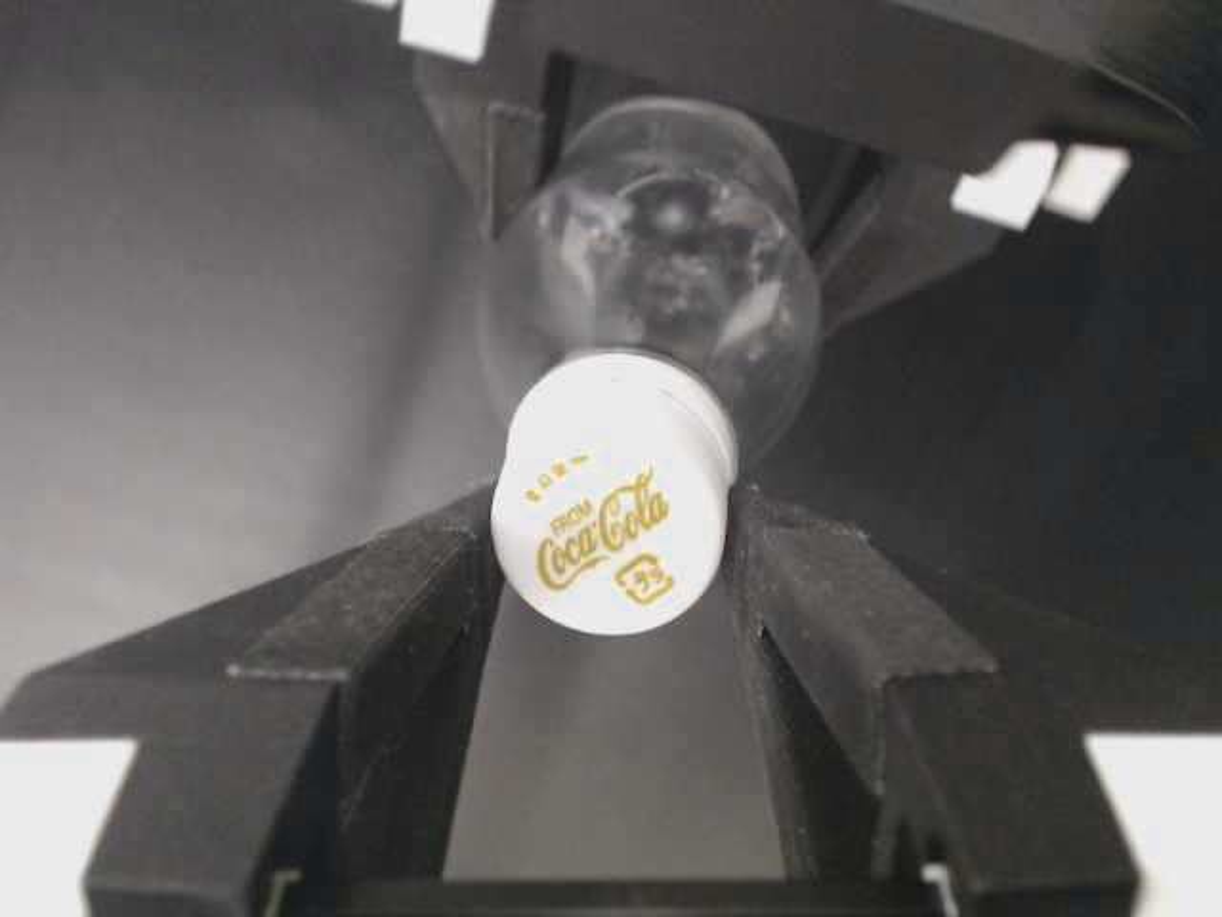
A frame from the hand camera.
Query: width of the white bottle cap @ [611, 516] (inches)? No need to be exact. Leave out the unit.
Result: 1
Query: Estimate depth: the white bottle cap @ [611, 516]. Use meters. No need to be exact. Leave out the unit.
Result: 0.14
